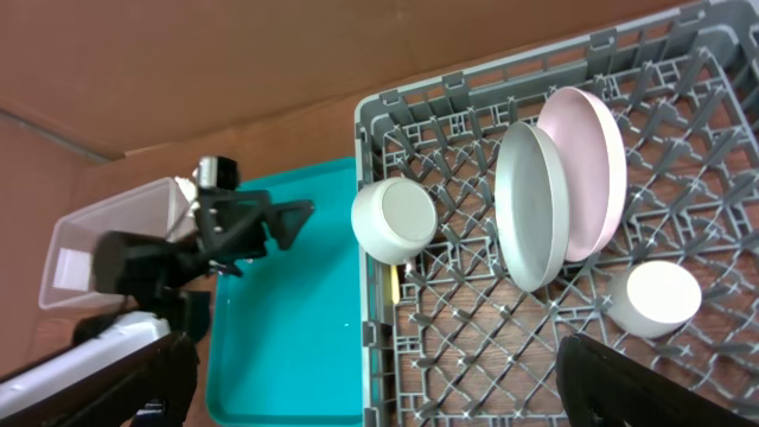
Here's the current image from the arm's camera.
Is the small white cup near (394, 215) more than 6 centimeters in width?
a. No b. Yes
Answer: b
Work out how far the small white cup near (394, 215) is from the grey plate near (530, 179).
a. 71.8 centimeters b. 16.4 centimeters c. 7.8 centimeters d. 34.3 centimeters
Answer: b
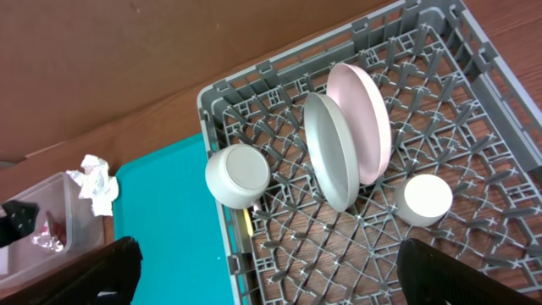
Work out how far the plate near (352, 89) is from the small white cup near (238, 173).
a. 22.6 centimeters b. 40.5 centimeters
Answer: a
